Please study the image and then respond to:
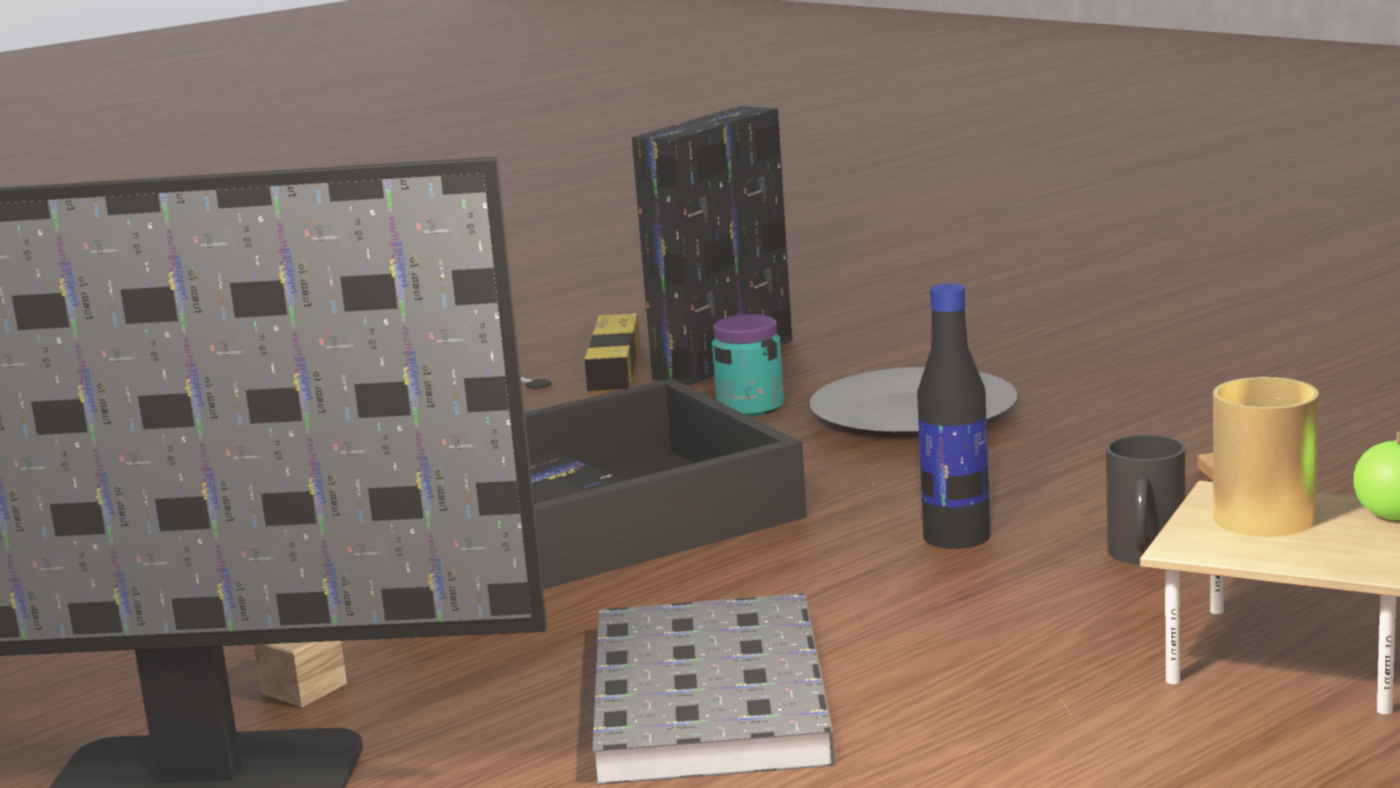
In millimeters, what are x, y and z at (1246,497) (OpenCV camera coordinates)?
(404, 77, 1505)

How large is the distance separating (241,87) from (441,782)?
3675 millimetres

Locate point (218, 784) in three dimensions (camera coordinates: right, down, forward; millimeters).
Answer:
(-345, 280, 1459)

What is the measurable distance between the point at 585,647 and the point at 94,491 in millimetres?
442

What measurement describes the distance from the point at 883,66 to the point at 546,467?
8.767ft

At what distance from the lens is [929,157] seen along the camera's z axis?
11.365 ft

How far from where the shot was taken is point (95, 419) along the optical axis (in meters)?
1.373

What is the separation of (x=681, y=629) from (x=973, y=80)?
9.065 feet

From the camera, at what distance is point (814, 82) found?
14.146ft

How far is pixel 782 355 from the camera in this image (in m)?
2.410

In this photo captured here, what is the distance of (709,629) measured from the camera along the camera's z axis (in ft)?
5.285

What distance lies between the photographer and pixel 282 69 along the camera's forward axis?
5122mm

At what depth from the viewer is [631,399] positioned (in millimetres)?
2066

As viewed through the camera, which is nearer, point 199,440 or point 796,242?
point 199,440

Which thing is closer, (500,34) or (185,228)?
(185,228)

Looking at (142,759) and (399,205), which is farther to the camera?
(142,759)

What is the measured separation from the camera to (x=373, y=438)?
1366 mm
